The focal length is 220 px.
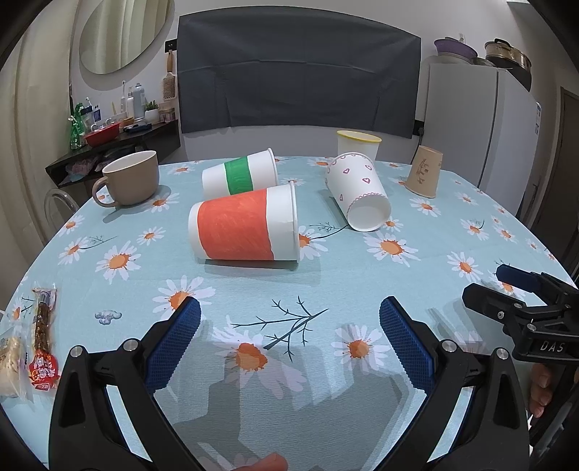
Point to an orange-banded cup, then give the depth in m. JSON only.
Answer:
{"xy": [246, 230], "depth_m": 0.167}

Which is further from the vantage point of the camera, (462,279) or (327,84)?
(327,84)

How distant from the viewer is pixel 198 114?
84.0cm

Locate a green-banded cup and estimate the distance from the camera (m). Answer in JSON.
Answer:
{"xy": [240, 178], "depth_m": 0.252}

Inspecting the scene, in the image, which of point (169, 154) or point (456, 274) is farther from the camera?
point (169, 154)

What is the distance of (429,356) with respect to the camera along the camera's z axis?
6.1cm

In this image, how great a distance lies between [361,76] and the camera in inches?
31.40

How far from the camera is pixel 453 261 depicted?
0.213 meters

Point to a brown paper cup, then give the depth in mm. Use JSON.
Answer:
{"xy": [424, 176], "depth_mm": 346}

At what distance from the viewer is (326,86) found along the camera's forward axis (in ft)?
2.703

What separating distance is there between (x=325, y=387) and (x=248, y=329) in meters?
0.067

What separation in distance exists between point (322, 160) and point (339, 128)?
23.38 inches

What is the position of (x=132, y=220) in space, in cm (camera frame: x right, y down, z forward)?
(-22.0, -2.2, 25.7)

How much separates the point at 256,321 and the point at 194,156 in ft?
3.313

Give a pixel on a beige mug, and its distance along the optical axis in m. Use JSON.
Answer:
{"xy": [130, 178], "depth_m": 0.259}

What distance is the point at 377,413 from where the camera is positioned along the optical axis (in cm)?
9.6

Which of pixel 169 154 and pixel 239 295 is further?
pixel 169 154

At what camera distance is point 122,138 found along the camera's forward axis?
24.30 inches

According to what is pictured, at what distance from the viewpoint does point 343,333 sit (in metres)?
0.148

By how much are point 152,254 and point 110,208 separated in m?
0.185

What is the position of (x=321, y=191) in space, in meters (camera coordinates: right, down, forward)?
(0.052, -0.071, 0.344)

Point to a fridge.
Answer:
(478, 127)
